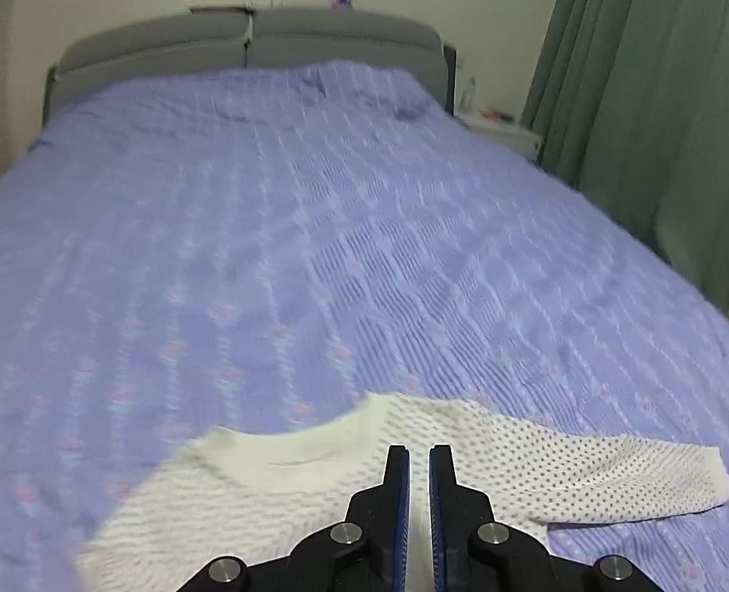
Locate the bed with one point.
Answer: (308, 230)
Locate the green curtain and estimate the distance from the camera (centimetres).
Answer: (668, 114), 115.7 cm
